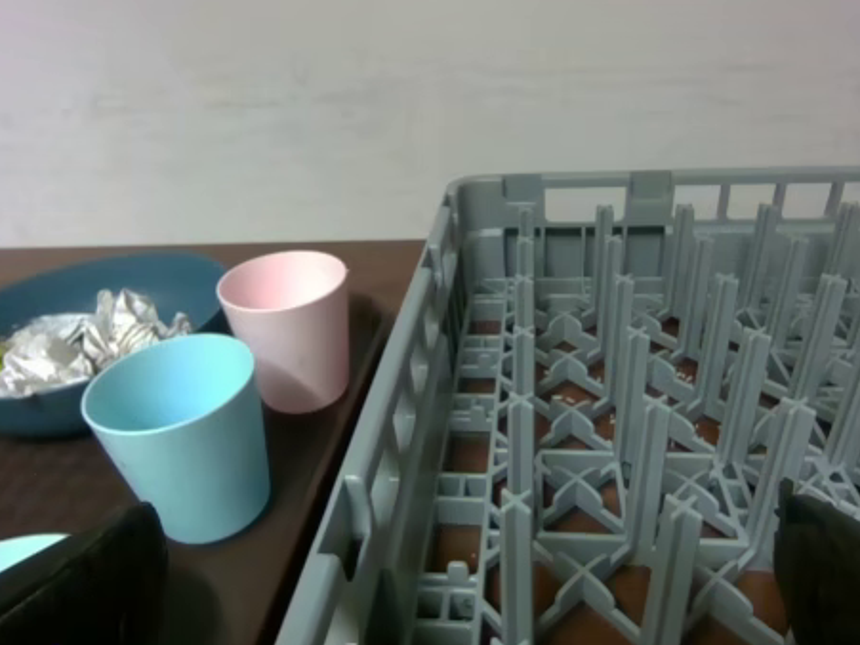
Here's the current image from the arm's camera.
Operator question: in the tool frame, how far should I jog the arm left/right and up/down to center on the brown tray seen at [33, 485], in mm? The alignment correction needed for the brown tray seen at [33, 485] in the end effector's frame is 241 millimeters to the left and 154 millimeters down.
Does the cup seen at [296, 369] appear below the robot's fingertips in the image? No.
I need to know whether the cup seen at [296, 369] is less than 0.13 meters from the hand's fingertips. no
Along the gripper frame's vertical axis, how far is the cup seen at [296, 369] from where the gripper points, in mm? For the arm to point straight at the cup seen at [296, 369], its up/down shift in the tool frame is 102 millimeters down.
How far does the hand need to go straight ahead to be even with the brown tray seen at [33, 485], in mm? For the fingertips to be even with the brown tray seen at [33, 485], the arm must advance 205 millimeters.
